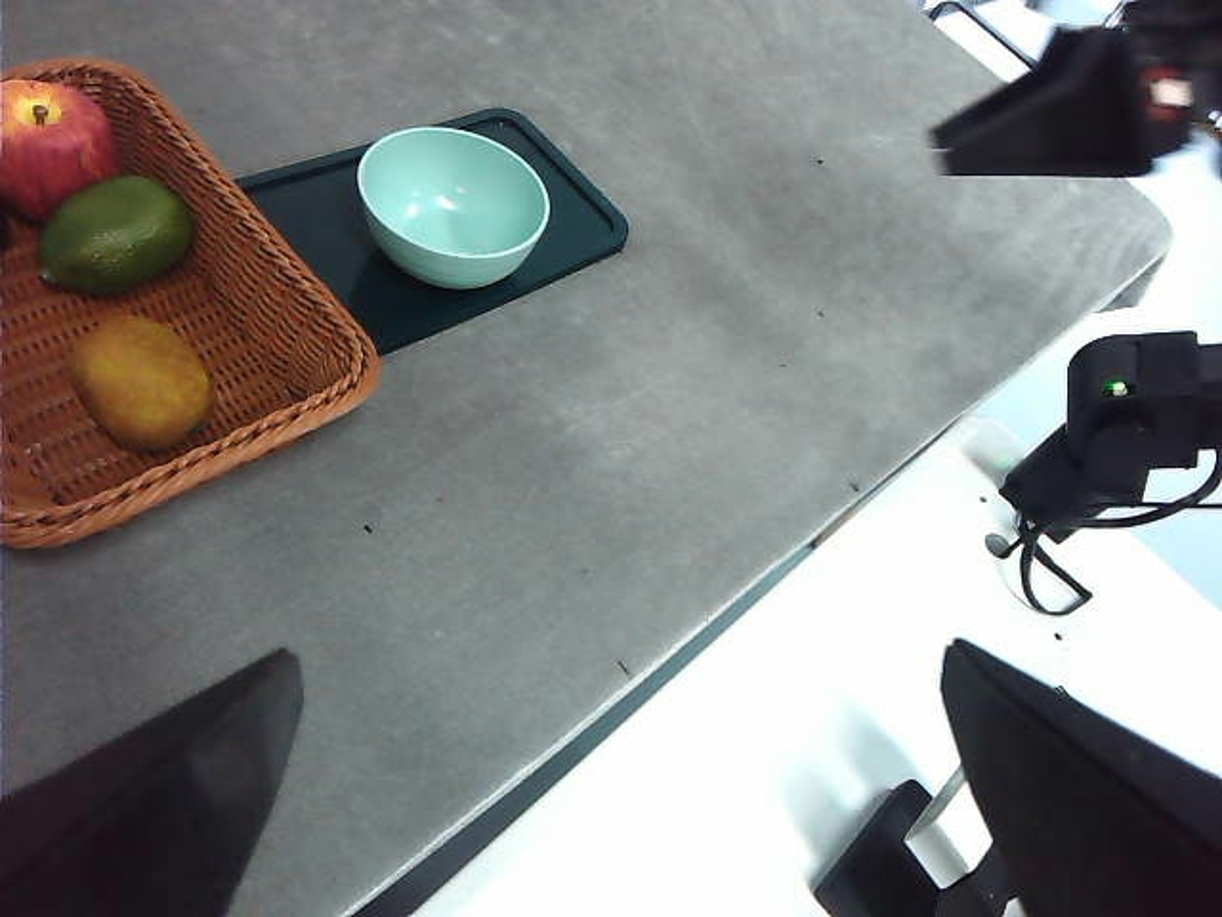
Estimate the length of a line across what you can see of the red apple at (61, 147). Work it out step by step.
True size ≈ 6.5 cm
Endpoints: (61, 85), (61, 201)
Size in pixels = 201 - 85 = 116 px
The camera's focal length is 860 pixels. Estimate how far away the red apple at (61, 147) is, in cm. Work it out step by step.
Distance from the camera = focal length · true size / size in pixels = 860 · 6.5 / 116 = 48.2 cm
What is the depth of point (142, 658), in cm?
40.2
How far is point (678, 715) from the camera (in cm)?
46.2
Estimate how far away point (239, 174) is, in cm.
58.4
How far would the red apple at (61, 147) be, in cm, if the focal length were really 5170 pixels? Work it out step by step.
Distance from the camera = focal length · true size / size in pixels = 5170 · 6.5 / 116 = 289.7 cm
